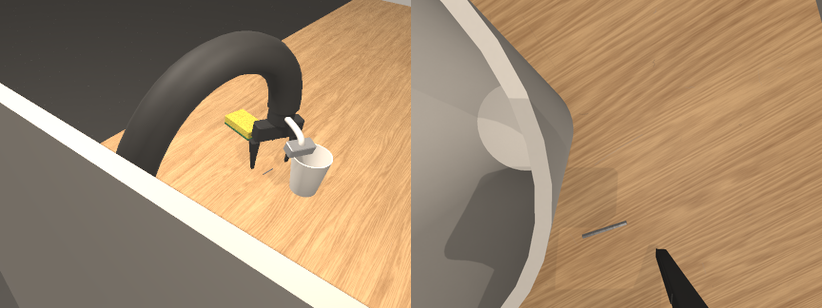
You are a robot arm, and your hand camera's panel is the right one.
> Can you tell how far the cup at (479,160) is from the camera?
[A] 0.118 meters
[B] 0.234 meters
A
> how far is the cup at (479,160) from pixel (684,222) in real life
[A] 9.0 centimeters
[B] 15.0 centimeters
B
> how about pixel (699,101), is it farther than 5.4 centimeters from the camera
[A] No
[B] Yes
B
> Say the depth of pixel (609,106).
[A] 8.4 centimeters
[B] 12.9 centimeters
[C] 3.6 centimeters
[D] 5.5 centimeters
B
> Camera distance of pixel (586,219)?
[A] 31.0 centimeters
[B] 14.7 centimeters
B
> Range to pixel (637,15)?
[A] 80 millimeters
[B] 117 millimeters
B
